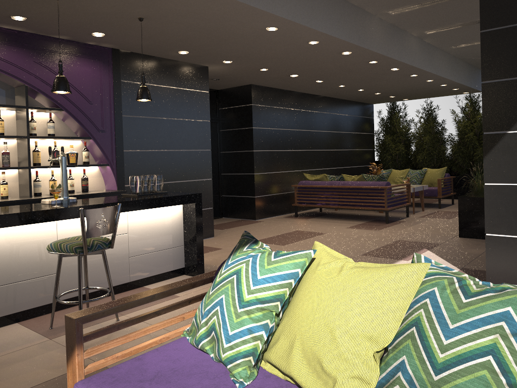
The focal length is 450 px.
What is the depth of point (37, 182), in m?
5.17
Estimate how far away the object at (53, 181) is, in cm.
533.5
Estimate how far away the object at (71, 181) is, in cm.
553.1
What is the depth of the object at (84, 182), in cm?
566.1
